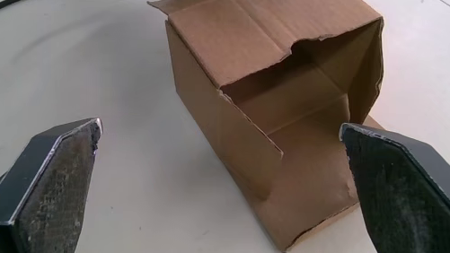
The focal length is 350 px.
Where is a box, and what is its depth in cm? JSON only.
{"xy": [263, 59], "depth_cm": 17.6}
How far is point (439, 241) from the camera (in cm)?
6.3
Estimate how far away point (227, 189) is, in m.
0.22
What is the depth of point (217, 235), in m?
0.20
